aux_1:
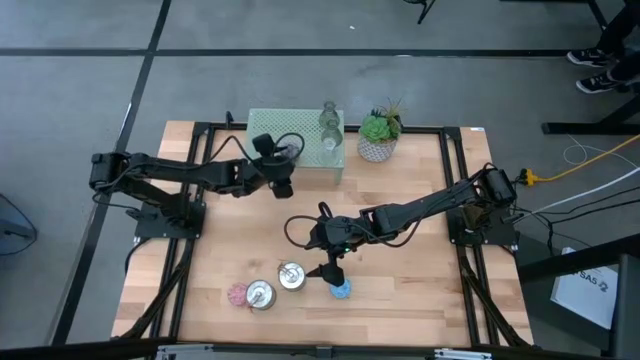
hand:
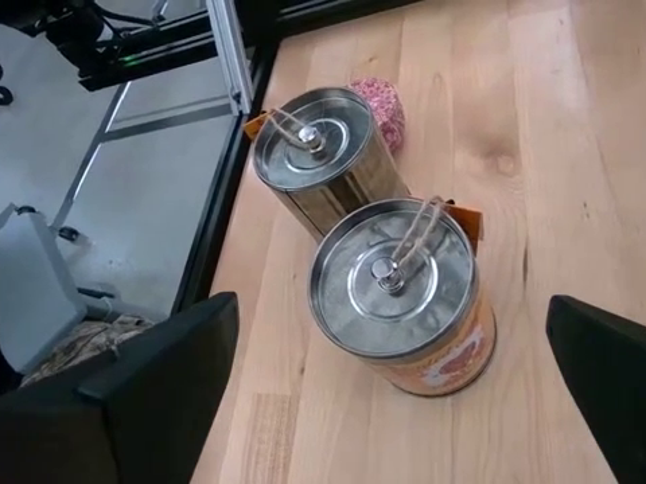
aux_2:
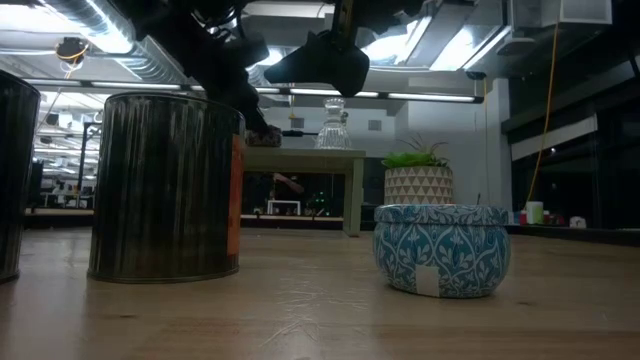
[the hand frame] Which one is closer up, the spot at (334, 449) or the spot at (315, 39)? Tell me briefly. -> The spot at (334, 449) is closer to the camera.
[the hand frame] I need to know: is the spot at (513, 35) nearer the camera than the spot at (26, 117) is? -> Yes.
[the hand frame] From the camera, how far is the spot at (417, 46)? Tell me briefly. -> The spot at (417, 46) sits about 383 millimetres away.
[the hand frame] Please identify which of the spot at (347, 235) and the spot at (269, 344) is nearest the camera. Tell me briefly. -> The spot at (347, 235) is closer to the camera.
